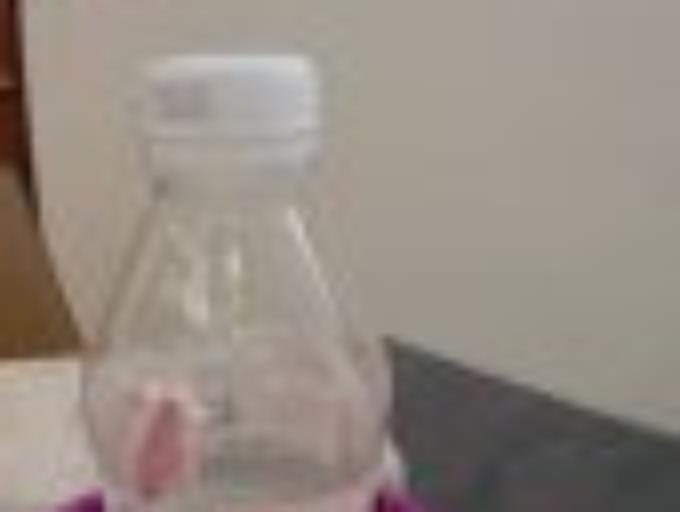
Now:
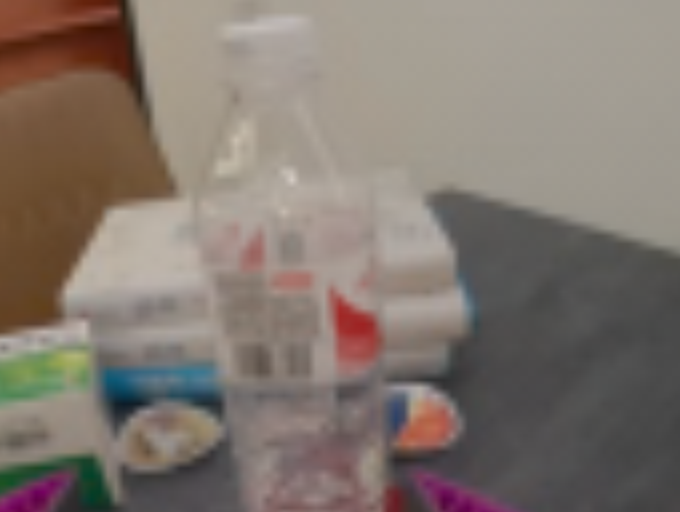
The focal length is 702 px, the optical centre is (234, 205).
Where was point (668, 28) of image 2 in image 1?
[642, 184]
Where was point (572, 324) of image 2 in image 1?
out of view
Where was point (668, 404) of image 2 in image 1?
out of view
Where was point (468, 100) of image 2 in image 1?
[398, 239]
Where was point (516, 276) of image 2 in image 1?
[454, 452]
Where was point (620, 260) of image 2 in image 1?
[566, 430]
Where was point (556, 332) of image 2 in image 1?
out of view
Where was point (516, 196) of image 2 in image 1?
[446, 346]
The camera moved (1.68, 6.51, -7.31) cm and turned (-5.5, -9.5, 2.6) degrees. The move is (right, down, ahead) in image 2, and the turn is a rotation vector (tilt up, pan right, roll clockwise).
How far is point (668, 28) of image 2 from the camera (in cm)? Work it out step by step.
Match in image 1: (642, 184)
Lens distortion: too large to triangulate
Estimated depth ≈ 42.9 cm
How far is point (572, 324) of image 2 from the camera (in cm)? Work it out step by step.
Match in image 1: out of view, so can't triangulate
Estimated depth ≈ 42.0 cm
